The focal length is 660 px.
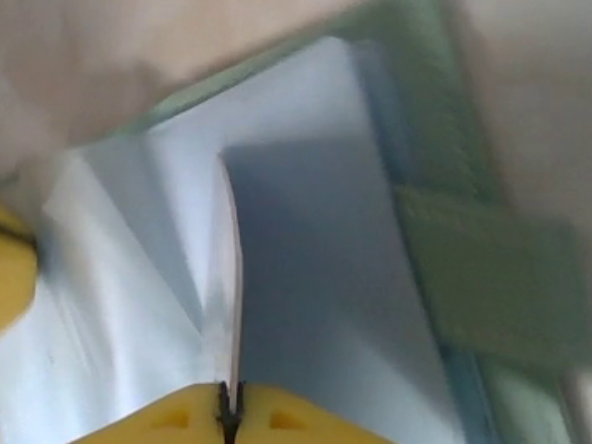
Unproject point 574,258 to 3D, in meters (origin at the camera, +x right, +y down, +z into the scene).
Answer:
(0.041, 0.005, 0.103)

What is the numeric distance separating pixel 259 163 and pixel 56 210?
70 mm

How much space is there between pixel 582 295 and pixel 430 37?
0.05m

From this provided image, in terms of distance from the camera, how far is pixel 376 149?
0.379ft

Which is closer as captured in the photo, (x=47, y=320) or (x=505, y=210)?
(x=505, y=210)

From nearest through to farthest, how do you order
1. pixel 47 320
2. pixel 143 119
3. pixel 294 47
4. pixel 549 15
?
pixel 549 15
pixel 294 47
pixel 143 119
pixel 47 320

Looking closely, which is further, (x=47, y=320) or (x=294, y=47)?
(x=47, y=320)

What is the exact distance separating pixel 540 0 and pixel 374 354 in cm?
6.3

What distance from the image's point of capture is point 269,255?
0.13 m

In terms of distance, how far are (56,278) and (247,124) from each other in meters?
0.08

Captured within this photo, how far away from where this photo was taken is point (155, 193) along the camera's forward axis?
0.470 feet

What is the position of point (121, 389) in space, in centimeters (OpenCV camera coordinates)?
(-4.2, 4.0, 15.8)

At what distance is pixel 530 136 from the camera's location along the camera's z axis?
10.3cm

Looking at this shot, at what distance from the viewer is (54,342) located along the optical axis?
174mm

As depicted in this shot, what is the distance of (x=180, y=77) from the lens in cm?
13.8

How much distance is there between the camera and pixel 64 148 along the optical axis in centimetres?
16.4

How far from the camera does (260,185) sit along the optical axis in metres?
0.12
